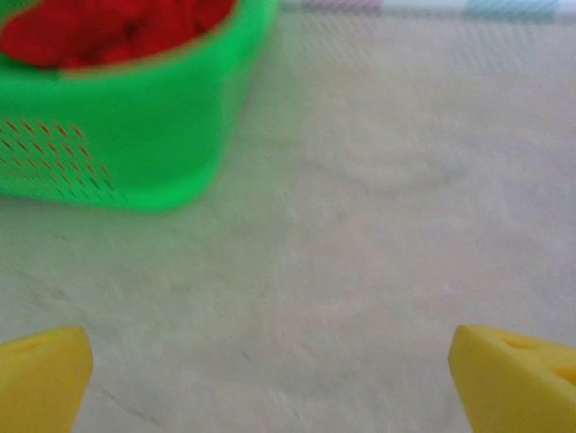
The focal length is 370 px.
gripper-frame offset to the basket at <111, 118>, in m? It's 0.052 metres left, 0.044 metres up and 0.055 metres forward.
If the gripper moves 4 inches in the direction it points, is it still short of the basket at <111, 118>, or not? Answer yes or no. No.
